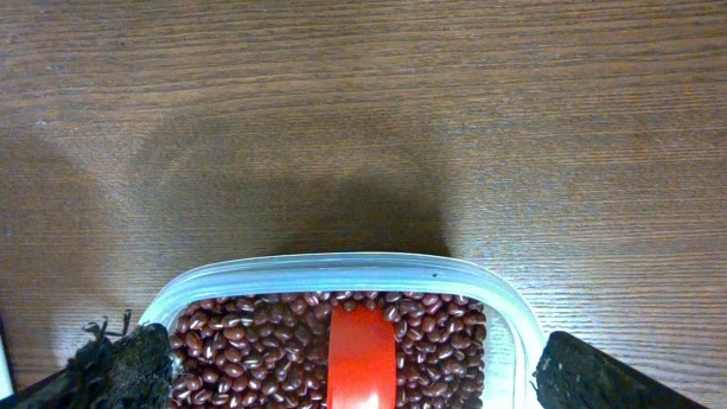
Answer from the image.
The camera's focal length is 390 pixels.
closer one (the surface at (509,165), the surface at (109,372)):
The surface at (109,372)
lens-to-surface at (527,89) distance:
7.6 inches
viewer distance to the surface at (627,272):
8.2 inches
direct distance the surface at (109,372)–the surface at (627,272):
9.3 inches
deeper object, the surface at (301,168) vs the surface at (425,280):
The surface at (301,168)
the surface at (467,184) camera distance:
8.0 inches
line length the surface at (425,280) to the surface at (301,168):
4.0 inches
